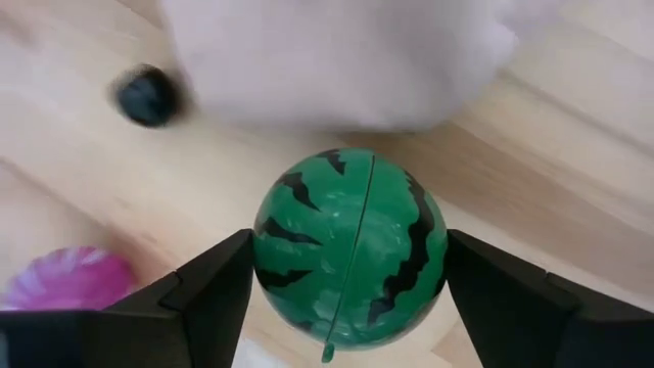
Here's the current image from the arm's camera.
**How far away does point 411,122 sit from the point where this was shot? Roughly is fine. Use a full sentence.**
Seen from the camera, point 411,122 lies at a depth of 11 centimeters.

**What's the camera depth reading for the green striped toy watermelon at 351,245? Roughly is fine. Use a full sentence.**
The green striped toy watermelon at 351,245 is at a depth of 9 centimeters.

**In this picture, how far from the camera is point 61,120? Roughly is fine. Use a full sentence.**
Point 61,120 appears at a camera distance of 17 centimeters.

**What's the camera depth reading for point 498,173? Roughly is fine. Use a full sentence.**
The range from the camera to point 498,173 is 14 centimeters.

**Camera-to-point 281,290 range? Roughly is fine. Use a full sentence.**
Point 281,290 is at a depth of 9 centimeters.

